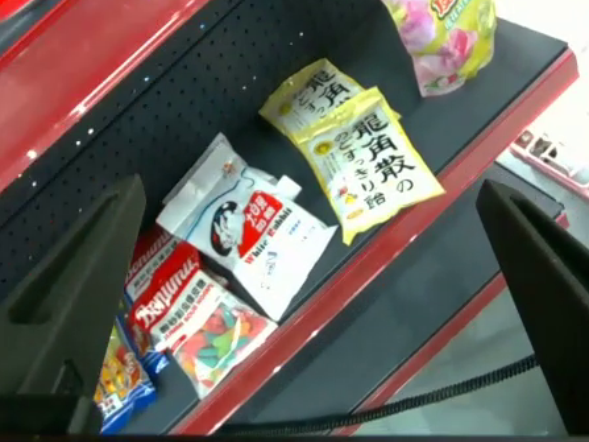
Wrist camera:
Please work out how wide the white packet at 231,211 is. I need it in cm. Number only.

12.1

